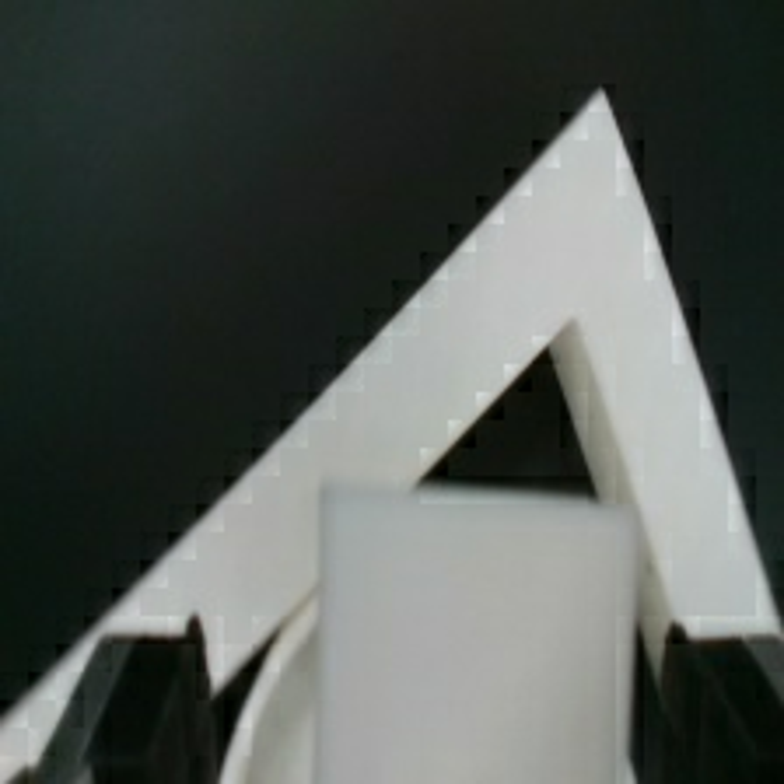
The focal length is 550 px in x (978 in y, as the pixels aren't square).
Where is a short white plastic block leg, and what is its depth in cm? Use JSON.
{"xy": [467, 635], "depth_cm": 6.1}
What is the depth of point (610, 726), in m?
0.062
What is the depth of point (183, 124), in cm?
14.8
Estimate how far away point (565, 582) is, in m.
0.061
